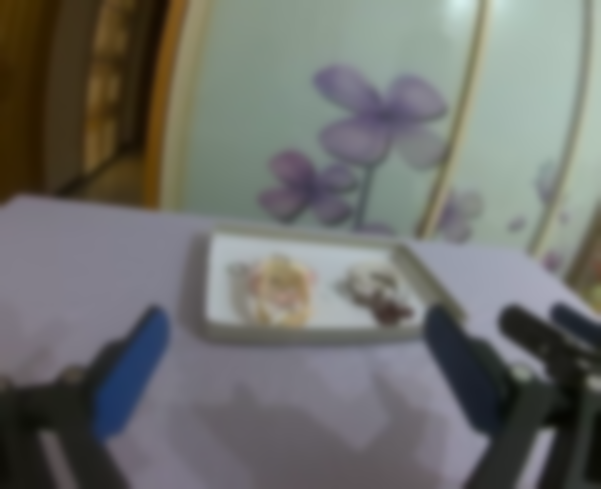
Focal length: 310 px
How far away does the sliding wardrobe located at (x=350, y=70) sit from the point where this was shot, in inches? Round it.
28 inches.
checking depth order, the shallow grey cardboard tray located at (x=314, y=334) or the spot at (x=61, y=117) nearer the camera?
The shallow grey cardboard tray located at (x=314, y=334).
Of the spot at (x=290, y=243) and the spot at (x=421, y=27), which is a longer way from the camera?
The spot at (x=421, y=27).
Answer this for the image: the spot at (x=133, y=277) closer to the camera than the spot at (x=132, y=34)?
Yep.
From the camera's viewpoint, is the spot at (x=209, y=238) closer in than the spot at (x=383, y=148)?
Yep.
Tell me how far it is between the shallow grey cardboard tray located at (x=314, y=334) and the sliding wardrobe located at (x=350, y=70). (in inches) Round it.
27 inches.
